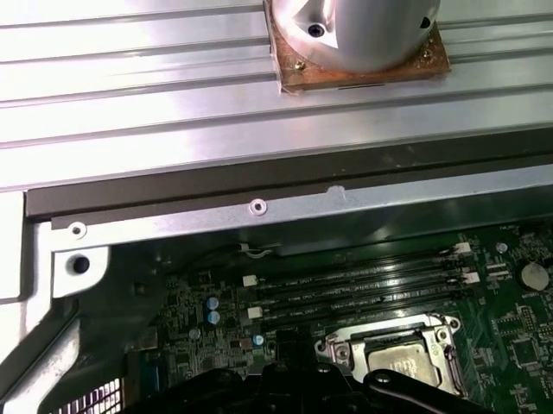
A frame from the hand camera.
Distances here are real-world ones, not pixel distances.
Straight-line distance, the spot at pixel x=143, y=104 to the spot at pixel x=257, y=84: 10.0 cm.
Of the spot at pixel x=206, y=337 and the spot at pixel x=365, y=158, the more distant from the viewpoint is the spot at pixel x=206, y=337.
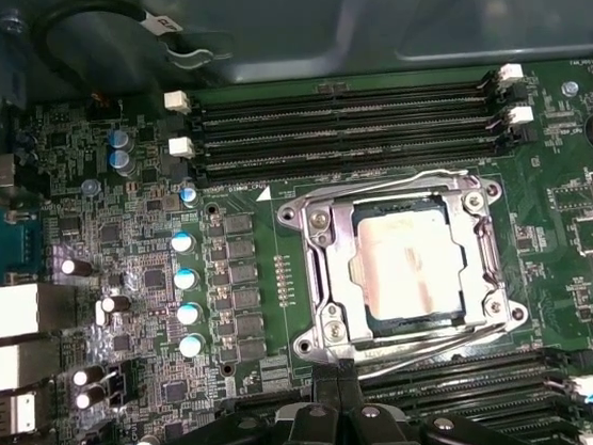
Straight-line distance, the spot at pixel x=539, y=241 to the spot at pixel x=384, y=153: 8.2 cm.
